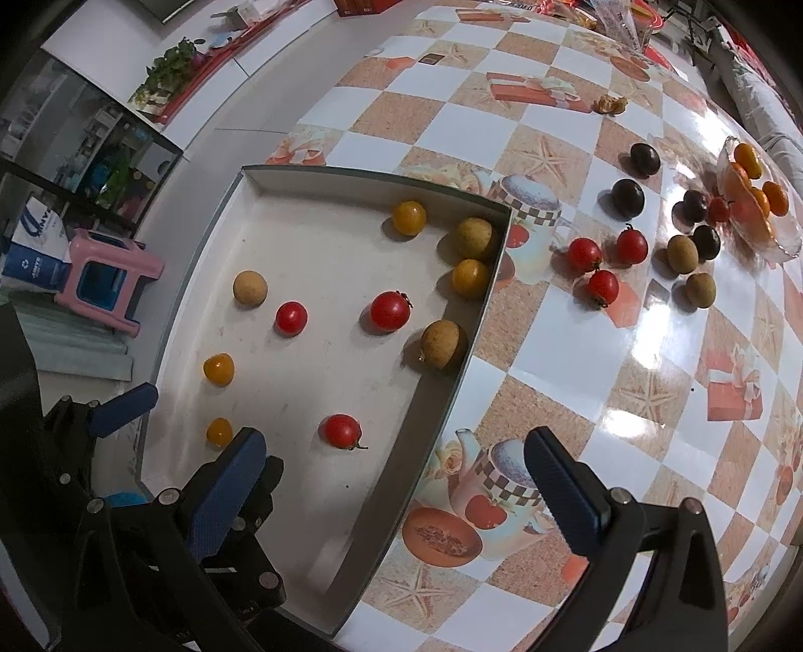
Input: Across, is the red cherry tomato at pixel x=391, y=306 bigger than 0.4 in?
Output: Yes
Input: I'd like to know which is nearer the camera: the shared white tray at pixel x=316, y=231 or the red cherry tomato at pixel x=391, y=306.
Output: The red cherry tomato
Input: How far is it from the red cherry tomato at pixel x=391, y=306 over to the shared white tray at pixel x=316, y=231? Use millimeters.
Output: 92 mm
